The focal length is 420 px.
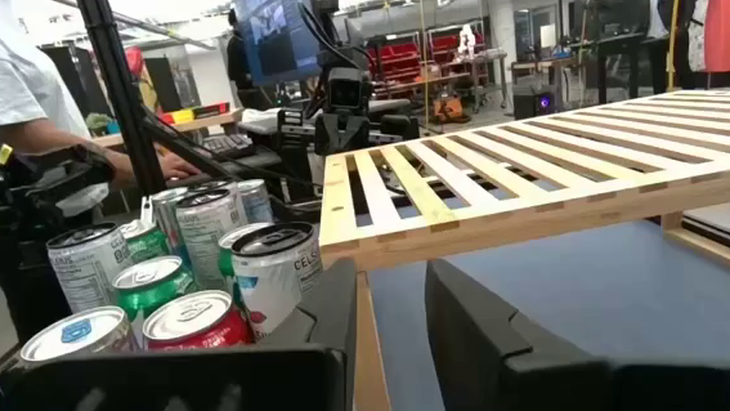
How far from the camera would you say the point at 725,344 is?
0.310 metres

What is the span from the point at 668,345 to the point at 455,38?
184.86 inches

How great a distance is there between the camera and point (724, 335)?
0.319 m

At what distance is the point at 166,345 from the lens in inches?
9.71

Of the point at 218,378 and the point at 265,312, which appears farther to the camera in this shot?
the point at 265,312

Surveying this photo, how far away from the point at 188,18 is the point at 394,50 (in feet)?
6.931

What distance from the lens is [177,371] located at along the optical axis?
34 mm

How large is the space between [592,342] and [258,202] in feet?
1.031

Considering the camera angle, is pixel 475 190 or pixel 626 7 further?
pixel 626 7

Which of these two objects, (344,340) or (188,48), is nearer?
(344,340)

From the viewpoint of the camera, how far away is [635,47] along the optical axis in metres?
3.150

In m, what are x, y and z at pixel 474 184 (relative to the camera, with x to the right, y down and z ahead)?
(0.067, -0.013, 0.257)

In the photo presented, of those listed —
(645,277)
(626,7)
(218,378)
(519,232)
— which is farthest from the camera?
(626,7)

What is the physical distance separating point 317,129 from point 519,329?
0.515 meters

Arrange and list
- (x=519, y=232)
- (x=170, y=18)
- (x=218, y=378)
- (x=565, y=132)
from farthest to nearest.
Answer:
(x=170, y=18), (x=565, y=132), (x=519, y=232), (x=218, y=378)

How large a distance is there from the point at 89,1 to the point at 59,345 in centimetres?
58.4

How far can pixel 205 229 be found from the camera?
39.3 cm

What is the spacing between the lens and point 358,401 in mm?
242

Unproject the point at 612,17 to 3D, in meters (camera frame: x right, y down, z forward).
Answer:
(1.978, -1.505, 3.310)

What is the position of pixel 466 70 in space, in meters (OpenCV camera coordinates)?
(1.131, -1.505, 4.622)

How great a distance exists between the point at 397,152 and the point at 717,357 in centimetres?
28.5

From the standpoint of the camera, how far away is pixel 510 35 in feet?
15.168

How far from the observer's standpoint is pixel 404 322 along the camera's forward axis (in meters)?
0.398
